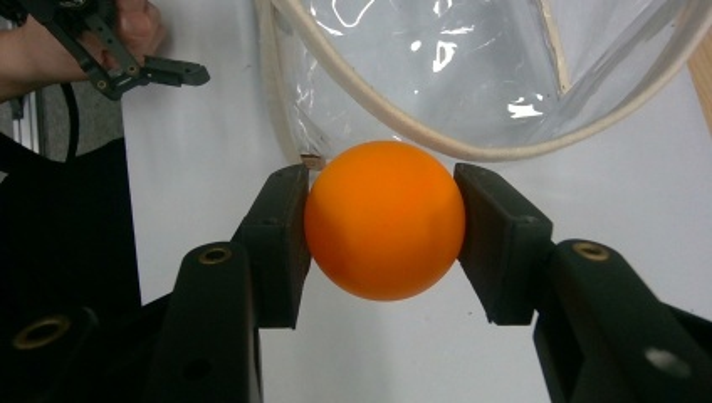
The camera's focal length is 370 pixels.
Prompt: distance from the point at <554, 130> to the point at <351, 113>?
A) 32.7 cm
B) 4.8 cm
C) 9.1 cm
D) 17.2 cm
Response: D)

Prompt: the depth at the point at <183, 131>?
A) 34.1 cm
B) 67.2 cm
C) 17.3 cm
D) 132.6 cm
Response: A)

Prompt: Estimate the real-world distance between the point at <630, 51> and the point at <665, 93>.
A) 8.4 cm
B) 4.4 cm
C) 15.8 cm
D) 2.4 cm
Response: B)

